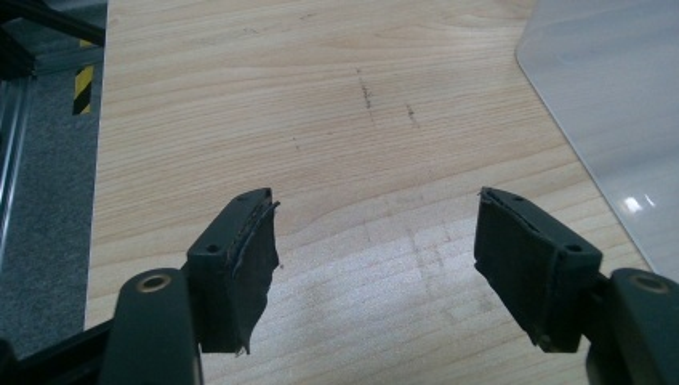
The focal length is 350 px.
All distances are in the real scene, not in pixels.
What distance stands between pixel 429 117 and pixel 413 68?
3.7 centimetres

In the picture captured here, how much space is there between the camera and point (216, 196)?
0.17 m

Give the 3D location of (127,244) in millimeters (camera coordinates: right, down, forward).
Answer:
(-101, 25, 164)

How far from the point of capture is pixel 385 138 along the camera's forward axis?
7.19 inches

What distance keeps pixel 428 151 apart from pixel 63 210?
990mm

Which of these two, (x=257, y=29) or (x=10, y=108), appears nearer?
(x=257, y=29)

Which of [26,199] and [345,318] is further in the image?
[26,199]

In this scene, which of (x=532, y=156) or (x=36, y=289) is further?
(x=36, y=289)

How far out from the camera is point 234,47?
8.57 inches

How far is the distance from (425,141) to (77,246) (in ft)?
3.02

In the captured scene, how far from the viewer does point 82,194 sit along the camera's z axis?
86.2cm

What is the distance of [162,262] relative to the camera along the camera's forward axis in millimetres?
159

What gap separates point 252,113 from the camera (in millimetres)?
194

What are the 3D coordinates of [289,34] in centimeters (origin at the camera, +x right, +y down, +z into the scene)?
(-3.3, -10.0, 22.0)

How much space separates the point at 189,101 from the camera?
200mm

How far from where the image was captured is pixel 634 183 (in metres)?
0.16

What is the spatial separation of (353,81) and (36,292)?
933 millimetres

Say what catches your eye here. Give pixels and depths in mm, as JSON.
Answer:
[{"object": "bin", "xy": [607, 103], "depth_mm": 184}]
